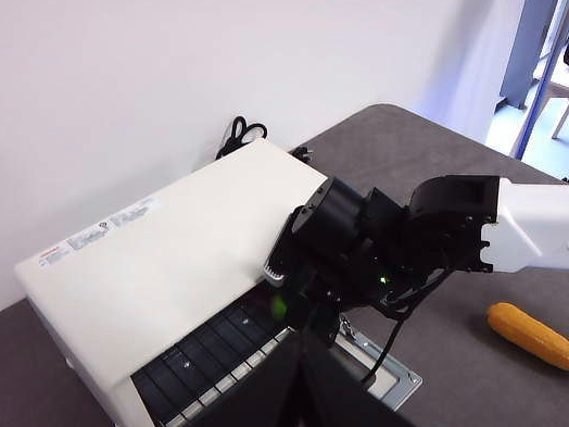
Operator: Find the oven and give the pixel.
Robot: (172, 260)
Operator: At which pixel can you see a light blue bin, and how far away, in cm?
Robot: I can't answer that: there isn't a light blue bin in the photo.
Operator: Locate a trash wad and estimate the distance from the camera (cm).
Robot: I don't see the trash wad anywhere in the frame.
